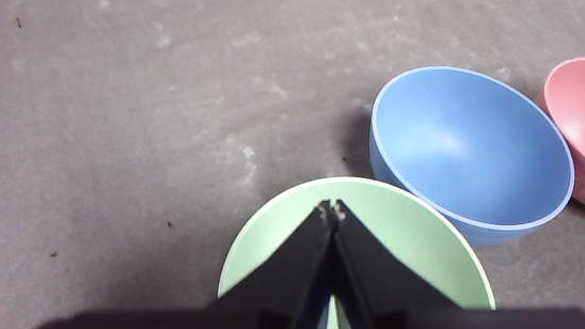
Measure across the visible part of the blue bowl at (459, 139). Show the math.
Actual size ~ 14.8 cm
Edge pixels: (382, 90), (560, 212)
Apparent size = sqrt((560 - 382)**2 + (212 - 90)**2) = 216 px
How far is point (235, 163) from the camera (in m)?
0.397
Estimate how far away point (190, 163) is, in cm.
39.0
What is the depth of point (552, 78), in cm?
42.5
